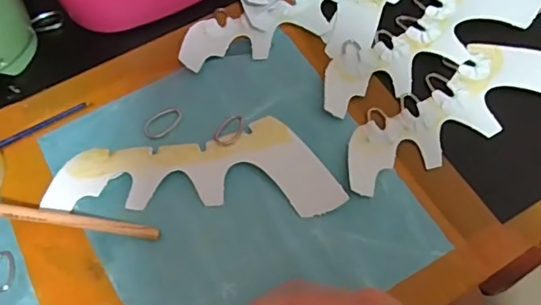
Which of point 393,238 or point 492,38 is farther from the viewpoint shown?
point 492,38

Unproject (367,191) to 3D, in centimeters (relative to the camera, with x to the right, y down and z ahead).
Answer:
(7.5, 3.0, 39.2)

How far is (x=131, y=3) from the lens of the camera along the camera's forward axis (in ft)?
1.411

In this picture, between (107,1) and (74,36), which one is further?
(74,36)

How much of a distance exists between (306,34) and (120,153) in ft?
0.643

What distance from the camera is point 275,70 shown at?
443 mm

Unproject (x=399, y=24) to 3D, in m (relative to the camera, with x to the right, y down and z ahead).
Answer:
(0.119, -0.118, 0.465)

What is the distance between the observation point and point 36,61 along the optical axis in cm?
45.3

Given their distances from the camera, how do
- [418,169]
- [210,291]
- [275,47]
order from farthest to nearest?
[275,47] > [418,169] > [210,291]

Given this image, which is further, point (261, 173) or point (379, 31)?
point (379, 31)

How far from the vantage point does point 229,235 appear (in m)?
0.380

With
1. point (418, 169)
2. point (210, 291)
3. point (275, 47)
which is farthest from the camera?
point (275, 47)

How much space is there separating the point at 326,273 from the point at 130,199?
0.159 metres

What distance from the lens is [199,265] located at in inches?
14.59

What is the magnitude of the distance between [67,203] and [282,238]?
0.546 ft

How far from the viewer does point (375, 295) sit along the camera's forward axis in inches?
11.08

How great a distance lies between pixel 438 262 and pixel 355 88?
156 millimetres

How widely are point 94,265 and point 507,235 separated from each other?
1.021 ft

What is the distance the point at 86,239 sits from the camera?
379mm

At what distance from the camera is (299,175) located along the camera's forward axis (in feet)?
1.289

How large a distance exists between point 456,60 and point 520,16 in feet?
0.276

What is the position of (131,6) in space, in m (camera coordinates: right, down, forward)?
(-0.119, -0.125, 0.434)

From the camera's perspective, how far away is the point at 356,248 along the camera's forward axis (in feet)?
1.235
